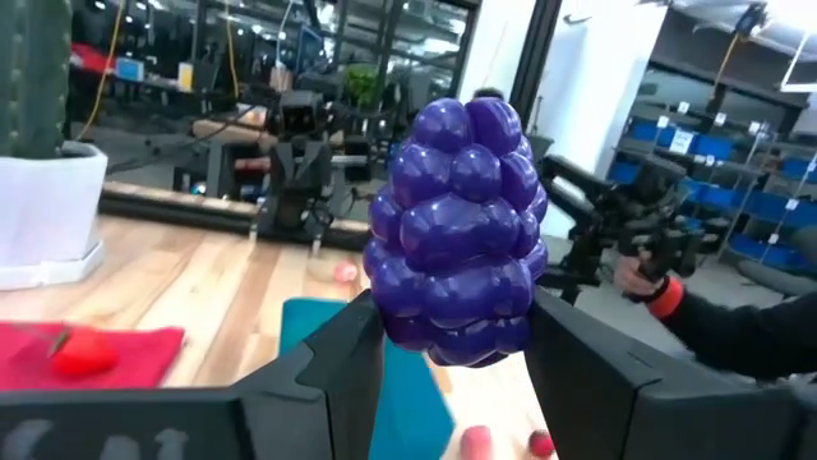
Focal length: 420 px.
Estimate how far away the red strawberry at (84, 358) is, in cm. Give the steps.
True size: about 4.0 cm
Edge pixels: (84, 327), (84, 376)
Apparent size = 376 - 327 = 49 px
Depth = focal length * true size / apparent size = 420 * 4.0 / 49 = 34.3 cm
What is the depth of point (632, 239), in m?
0.739
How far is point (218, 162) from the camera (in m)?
1.933
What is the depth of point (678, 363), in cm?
6.5
